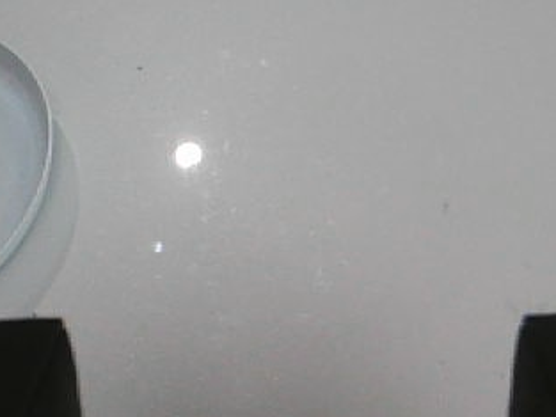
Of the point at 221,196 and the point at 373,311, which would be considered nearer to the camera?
the point at 373,311

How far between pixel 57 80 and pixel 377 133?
178 millimetres

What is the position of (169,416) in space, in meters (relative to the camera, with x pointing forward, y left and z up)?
(0.387, 0.047, -0.090)

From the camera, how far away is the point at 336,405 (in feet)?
1.249

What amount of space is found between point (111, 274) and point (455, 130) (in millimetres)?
182

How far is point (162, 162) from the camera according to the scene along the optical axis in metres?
0.445

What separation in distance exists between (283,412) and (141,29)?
228 mm

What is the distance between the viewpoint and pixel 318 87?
453mm

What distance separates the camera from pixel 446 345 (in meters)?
0.387

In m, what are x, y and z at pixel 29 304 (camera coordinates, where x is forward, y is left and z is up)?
(0.418, 0.118, -0.045)

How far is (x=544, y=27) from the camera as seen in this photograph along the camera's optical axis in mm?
454

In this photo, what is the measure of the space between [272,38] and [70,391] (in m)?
0.381

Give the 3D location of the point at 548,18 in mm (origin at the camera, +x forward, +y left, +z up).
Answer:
(457, -142, 100)

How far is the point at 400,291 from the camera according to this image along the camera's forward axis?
0.400 metres

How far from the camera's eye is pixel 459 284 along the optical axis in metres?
0.398

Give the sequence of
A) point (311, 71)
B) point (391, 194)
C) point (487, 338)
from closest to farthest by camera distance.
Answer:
point (487, 338) < point (391, 194) < point (311, 71)

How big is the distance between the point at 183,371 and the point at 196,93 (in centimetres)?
14.9

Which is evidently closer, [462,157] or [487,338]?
[487,338]

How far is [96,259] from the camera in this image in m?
0.424

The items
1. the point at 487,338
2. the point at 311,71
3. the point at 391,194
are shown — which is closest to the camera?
the point at 487,338

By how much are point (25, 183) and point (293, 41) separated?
160 millimetres

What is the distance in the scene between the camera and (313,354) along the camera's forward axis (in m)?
0.392

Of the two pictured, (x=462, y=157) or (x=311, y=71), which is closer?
(x=462, y=157)
